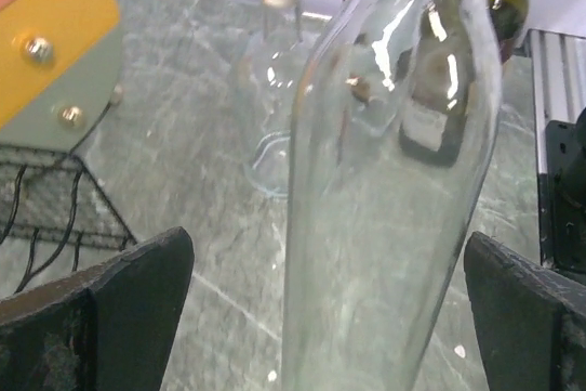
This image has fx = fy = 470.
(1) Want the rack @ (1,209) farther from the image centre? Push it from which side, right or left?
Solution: right
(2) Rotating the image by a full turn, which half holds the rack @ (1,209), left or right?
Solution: left
